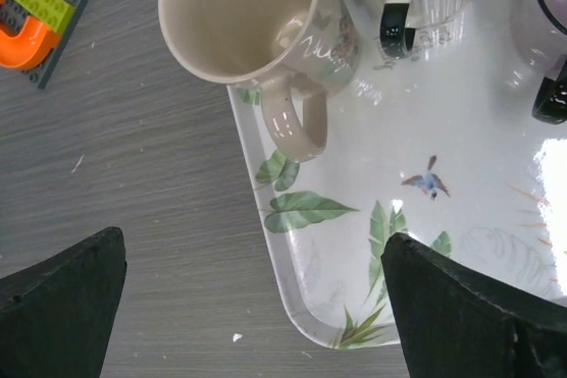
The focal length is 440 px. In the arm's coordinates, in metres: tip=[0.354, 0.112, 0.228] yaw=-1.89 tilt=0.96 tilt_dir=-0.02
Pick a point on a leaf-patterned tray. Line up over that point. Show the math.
Leaf-patterned tray: pixel (557, 205)
Spot straight below the gripper: (362, 218)
Offset right in the picture ≈ 0.128 m
Offset up in the picture ≈ 0.011 m
Picture right, in the arm's axes = (cos(yaw), sin(yaw)) = (cos(-1.89), sin(-1.89)) = (-0.314, -0.949)
Picture up, in the arm's axes = (-sin(yaw), cos(yaw)) = (0.949, -0.314)
Move = offset right × picture right + offset up × picture up = 0.128 × (-0.314, -0.949) + 0.011 × (0.949, -0.314) = (-0.030, -0.125) m
Target = tip + move = (0.354, 0.112) + (-0.030, -0.125) = (0.324, -0.013) m
Distance to move = √((-0.030)² + (-0.125)²) = 0.129 m
Lined up before moving (within 0.02 m)? 0.129 ≥ 0.02, so no
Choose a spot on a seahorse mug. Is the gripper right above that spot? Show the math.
Seahorse mug: pixel (256, 24)
Spot straight below the gripper: (362, 218)
Offset right in the picture ≈ -0.066 m
Offset up in the picture ≈ 0.142 m
Picture right, in the arm's axes = (cos(yaw), sin(yaw)) = (cos(-1.89), sin(-1.89)) = (-0.314, -0.949)
Picture up, in the arm's axes = (-sin(yaw), cos(yaw)) = (0.949, -0.314)
Move = offset right × picture right + offset up × picture up = -0.066 × (-0.314, -0.949) + 0.142 × (0.949, -0.314) = (0.155, 0.018) m
Target = tip + move = (0.354, 0.112) + (0.155, 0.018) = (0.509, 0.130) m
Distance to move = √(0.155² + 0.018²) = 0.156 m
Lined up (within 0.02 m)? 0.156 ≥ 0.02, so no
